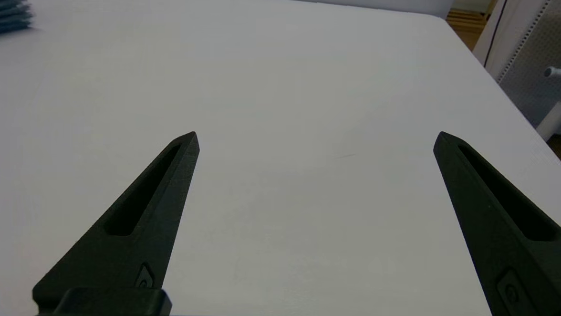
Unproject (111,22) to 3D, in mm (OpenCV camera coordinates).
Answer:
(-264, -212, 482)

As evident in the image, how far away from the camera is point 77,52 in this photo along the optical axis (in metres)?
0.40

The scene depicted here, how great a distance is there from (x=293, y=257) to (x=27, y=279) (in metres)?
0.16

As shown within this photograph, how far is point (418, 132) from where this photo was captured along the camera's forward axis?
0.32 metres

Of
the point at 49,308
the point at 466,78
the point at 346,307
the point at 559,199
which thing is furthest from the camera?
the point at 466,78

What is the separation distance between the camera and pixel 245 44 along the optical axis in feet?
1.48

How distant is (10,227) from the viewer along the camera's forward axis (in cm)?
21.1

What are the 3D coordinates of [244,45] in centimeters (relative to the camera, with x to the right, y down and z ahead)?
(-5.2, -16.5, 45.1)

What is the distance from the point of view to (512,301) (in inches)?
3.00

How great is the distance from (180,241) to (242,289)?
0.06 meters

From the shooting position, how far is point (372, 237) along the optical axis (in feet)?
0.74

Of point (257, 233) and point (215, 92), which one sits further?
point (215, 92)

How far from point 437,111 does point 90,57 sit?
433 millimetres

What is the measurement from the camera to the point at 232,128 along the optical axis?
0.30m

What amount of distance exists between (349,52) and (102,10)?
41.4 cm

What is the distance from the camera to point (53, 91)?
33.2cm

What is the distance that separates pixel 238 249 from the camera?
0.21 meters

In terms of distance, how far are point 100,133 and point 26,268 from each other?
0.13 meters

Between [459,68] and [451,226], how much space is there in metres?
0.30

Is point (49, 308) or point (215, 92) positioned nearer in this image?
point (49, 308)

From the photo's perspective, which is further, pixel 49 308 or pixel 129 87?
pixel 129 87

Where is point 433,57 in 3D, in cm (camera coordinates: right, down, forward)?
(23.6, -15.4, 46.4)

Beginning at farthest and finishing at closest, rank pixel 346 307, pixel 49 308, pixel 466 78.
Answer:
pixel 466 78
pixel 346 307
pixel 49 308
